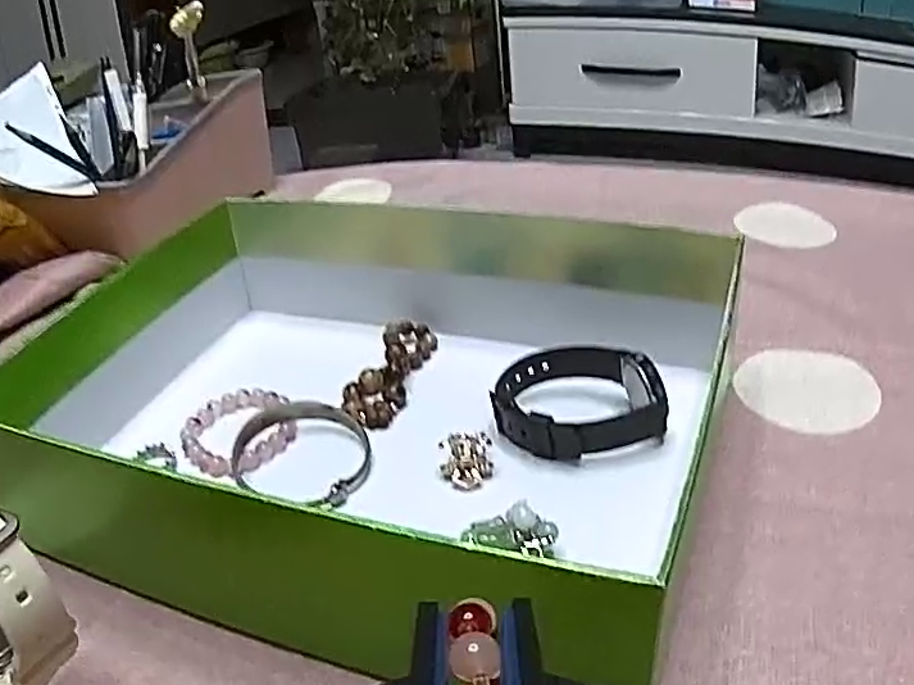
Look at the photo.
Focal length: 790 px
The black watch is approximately 7.0 cm in width.
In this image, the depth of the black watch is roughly 31.5 cm.
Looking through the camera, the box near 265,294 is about 43.5 cm away.
